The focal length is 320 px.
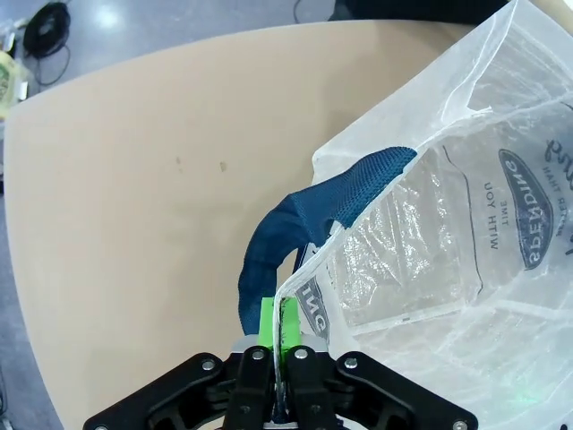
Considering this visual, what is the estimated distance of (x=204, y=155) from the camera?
0.396 m

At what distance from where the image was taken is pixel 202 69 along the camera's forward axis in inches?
15.74

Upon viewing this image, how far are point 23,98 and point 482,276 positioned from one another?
1927mm

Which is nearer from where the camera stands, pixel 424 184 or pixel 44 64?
pixel 424 184

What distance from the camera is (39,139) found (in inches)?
15.23

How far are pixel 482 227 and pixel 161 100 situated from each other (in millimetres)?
440

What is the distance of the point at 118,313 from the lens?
385mm

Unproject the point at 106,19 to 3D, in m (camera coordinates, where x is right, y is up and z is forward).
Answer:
(-0.952, 1.056, 1.295)

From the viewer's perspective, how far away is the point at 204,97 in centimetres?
39.9

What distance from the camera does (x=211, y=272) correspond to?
39.2cm

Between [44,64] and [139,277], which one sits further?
[44,64]

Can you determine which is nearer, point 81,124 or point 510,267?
point 510,267

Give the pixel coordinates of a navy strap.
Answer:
[304,225]

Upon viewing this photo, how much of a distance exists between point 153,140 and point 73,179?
5.28 inches

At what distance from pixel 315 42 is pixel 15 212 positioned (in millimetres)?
521

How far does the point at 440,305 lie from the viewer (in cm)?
37.4

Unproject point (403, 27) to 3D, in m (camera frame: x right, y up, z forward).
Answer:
(0.179, 0.293, 0.414)

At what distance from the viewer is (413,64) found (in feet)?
1.351
